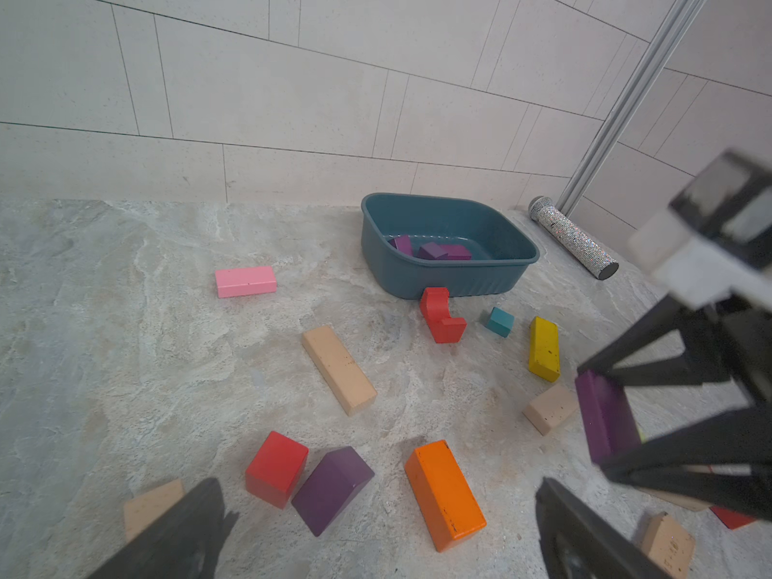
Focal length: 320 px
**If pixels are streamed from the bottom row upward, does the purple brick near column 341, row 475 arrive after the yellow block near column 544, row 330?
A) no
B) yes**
A

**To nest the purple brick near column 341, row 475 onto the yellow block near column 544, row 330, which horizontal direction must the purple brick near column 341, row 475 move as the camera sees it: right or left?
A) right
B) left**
A

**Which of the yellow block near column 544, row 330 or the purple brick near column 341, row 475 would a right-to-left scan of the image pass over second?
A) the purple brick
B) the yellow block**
A

